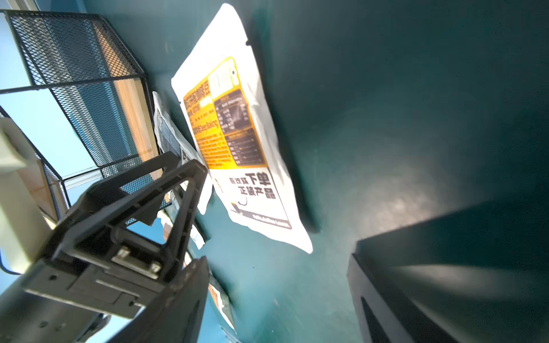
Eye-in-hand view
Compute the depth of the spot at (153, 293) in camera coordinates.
12.4 cm
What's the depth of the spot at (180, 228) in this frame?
13.8 cm
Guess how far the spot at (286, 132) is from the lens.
10.2 cm
